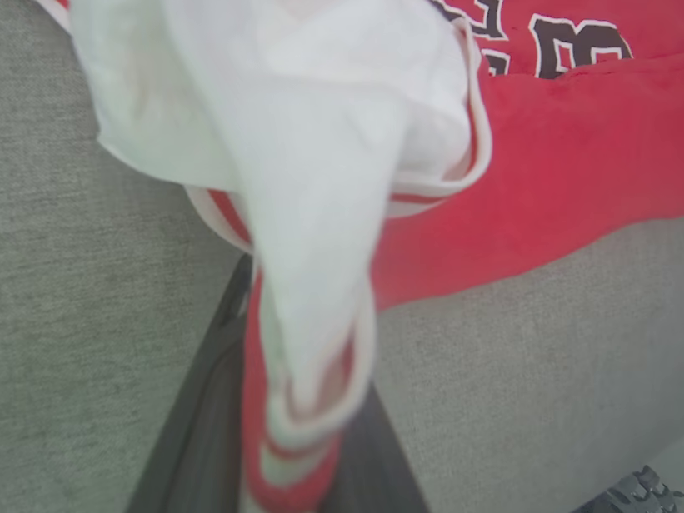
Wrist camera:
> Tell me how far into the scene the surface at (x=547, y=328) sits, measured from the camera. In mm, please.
It's 205mm away.
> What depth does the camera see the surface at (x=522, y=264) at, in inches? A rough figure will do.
Its depth is about 7in.
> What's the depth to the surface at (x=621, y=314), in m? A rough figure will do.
The camera is 0.23m from the surface at (x=621, y=314).
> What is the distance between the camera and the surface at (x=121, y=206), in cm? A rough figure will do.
13cm, roughly.
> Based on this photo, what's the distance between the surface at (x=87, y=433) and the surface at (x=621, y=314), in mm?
~251mm
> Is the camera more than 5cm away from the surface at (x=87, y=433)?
yes
